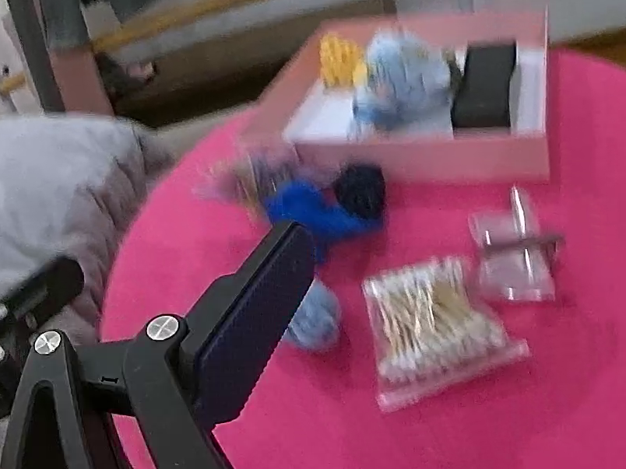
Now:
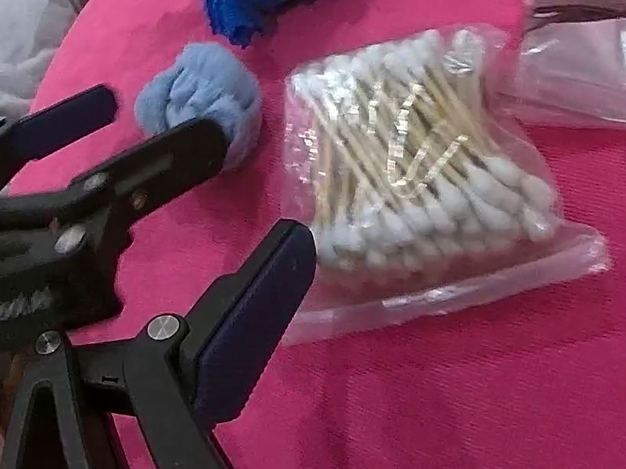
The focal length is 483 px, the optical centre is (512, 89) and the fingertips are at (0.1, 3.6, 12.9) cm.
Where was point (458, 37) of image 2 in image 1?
[447, 262]
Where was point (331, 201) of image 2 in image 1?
[400, 342]
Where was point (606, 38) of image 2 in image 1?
[519, 255]
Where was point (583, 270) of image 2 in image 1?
[519, 357]
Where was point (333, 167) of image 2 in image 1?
[397, 328]
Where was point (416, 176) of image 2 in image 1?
[440, 326]
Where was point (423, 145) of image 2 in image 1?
[441, 312]
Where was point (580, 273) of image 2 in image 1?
[518, 358]
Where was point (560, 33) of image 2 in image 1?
[497, 258]
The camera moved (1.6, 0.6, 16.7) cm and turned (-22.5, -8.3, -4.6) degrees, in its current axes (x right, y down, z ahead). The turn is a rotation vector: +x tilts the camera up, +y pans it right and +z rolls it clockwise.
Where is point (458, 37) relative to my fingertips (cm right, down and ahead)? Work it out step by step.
Match in image 1: (447, 262)
Lens distortion: too large to triangulate
Estimated depth ≈ 14.6 cm
Right of the camera = (x - centre x) × depth / focal length = (458 - 512) × 14.6 / 483 = -1.6 cm
Down from the camera = (y - centre y) × depth / focal length = (37 - 89) × 14.6 / 483 = -1.6 cm
Offset = (right, down, depth) - fingertips = (-1.6, -1.6, 14.6) - (0.1, 3.6, 12.9) = (-1.7, -5.2, 1.7) cm
Between the fingers? no
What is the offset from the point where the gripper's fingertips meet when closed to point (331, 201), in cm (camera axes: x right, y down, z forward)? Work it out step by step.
Match in image 1: (400, 342)
Lens distortion: too large to triangulate
Estimated depth ≈ 12.0 cm
Right of the camera ≈ -4.8 cm
Down from the camera ≈ 3.0 cm
Offset = (right, down, depth) - fingertips = (-4.8, 3.0, 12.0) - (0.1, 3.6, 12.9) = (-4.9, -0.6, -0.9) cm
Between the fingers? maybe
